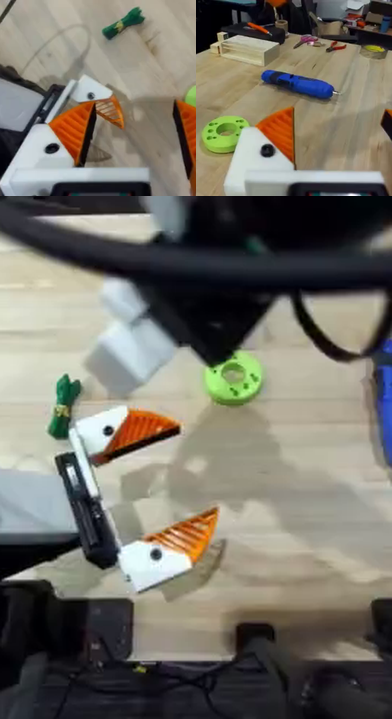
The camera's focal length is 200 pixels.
From the viewpoint of this photo, the spot at pixel (145, 121) is 454 millimetres away.
Between the spot at pixel (4, 95) and the spot at pixel (155, 121), the lens is nearest to the spot at pixel (4, 95).
Looking through the camera, the spot at pixel (176, 29) is about 437 millimetres away.
The real-world distance between the spot at pixel (145, 121) and the spot at pixel (4, 95) is approximately 300 millimetres.
